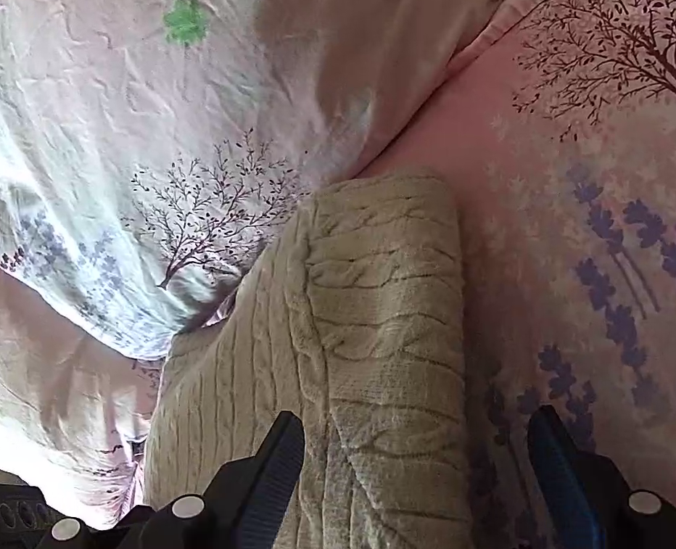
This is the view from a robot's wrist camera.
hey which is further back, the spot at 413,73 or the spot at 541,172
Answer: Looks like the spot at 413,73.
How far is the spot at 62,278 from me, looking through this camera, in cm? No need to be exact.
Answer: 32 centimetres from the camera.
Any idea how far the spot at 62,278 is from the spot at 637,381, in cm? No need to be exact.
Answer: About 38 centimetres apart.
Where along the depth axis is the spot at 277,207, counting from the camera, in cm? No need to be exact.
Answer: 25 centimetres or so.
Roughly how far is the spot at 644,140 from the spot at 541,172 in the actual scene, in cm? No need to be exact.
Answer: approx 4 centimetres
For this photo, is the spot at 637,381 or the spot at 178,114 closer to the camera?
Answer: I'd say the spot at 637,381.
